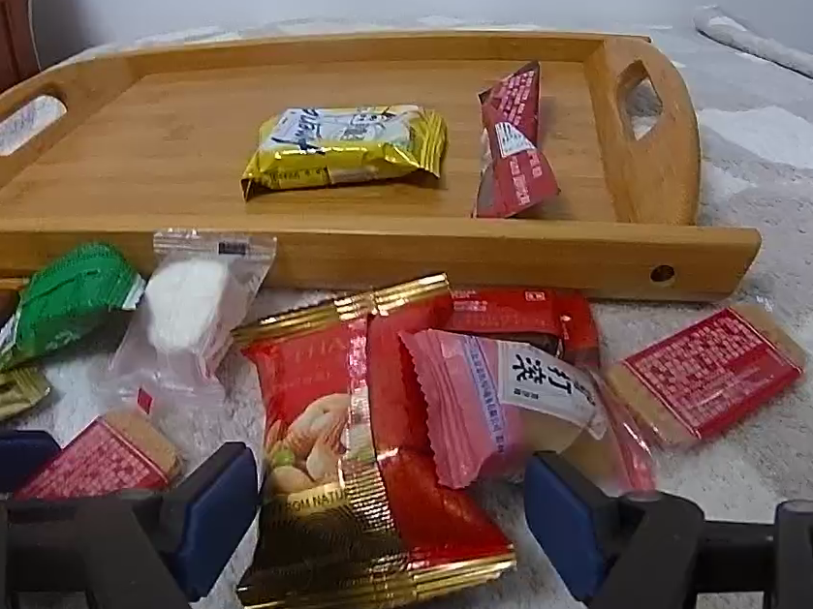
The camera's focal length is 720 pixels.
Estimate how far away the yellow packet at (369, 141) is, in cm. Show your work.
Physical size ≈ 8.7 cm
Endpoints: (252, 154), (446, 134)
Size in pixels = sqrt((446 - 252)^2 + (154 - 134)^2) = 195 px
Distance = focal length * physical size / size in pixels = 720 * 8.7 / 195 = 32.1 cm
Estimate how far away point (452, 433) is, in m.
0.150
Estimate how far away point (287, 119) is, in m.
0.328
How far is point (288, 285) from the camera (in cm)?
25.0
